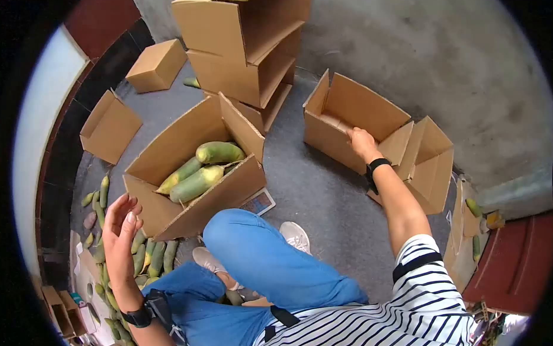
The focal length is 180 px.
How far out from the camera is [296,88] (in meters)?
0.846

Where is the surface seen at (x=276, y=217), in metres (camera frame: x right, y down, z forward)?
(0.000, 0.174, 0.710)

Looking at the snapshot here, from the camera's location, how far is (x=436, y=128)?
1.665 feet

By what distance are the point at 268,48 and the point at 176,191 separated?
48.4 cm

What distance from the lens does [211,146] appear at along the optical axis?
1.554 feet

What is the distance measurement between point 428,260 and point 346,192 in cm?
57.2

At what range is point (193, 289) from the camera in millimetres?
374

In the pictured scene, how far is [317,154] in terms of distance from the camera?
78.3 centimetres

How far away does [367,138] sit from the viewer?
1.461 feet

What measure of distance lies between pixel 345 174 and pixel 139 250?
1.001m

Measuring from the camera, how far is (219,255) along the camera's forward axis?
1.001 feet

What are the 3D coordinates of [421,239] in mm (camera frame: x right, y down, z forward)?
(219, 101, 199)

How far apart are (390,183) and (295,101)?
64.9cm

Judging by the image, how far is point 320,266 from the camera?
0.366 meters

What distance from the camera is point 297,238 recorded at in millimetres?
636

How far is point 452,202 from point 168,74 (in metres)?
1.884

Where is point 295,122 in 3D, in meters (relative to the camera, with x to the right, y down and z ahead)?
(0.087, -0.231, 0.813)
